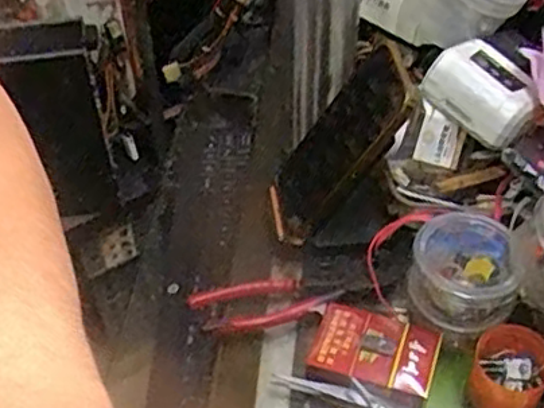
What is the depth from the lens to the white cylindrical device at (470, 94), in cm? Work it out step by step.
Edges: (437, 56), (527, 127)
Physical size parallel to the image plane ≈ 8.6 cm
Apparent size = √((527 - 437)² + (127 - 56)²) = 115 px
Focal length ≈ 780 px
Distance = focal length × physical size / apparent size = 780 × 8.6 / 115 = 58.3 cm
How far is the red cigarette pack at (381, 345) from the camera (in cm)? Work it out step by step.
Edges: (314, 337), (435, 368)
Physical size parallel to the image plane ≈ 8.7 cm
Apparent size = √((435 - 314)² + (368 - 337)²) = 125 px
Distance = focal length × physical size / apparent size = 780 × 8.7 / 125 = 54.3 cm
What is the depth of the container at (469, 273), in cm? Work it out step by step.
Edges: (463, 211), (463, 334)
Physical size parallel to the image plane ≈ 8.8 cm
Apparent size = 334 - 211 = 123 px
Distance = focal length × physical size / apparent size = 780 × 8.8 / 123 = 55.8 cm
